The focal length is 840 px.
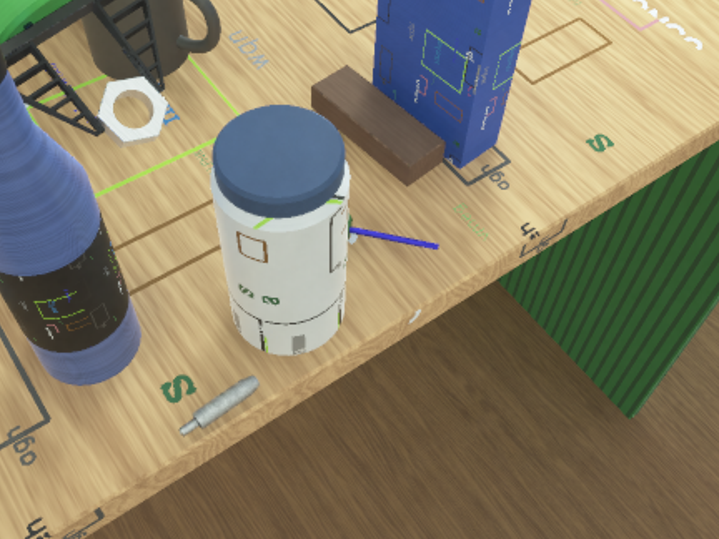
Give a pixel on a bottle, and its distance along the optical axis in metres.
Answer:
[29,208], 0.367 metres

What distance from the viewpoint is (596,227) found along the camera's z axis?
1250 millimetres

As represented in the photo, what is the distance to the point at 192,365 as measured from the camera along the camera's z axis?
1.639 feet

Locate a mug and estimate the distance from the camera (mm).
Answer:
(163,0), 585 mm

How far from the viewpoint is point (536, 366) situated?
1484 mm

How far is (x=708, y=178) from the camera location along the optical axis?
1.02 meters

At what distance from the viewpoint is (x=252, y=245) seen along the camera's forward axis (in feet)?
1.34

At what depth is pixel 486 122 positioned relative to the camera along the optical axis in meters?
0.57

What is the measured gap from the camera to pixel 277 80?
2.087 feet

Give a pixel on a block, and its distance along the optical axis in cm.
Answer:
(378, 125), 58.2 cm

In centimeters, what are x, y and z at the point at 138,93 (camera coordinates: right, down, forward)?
(-11.7, -9.3, 44.3)

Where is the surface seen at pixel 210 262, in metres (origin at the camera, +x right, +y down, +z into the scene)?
(-0.096, -0.005, 0.541)

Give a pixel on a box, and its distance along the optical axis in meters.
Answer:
(453, 4), 0.498 meters

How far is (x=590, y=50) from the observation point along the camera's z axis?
669mm
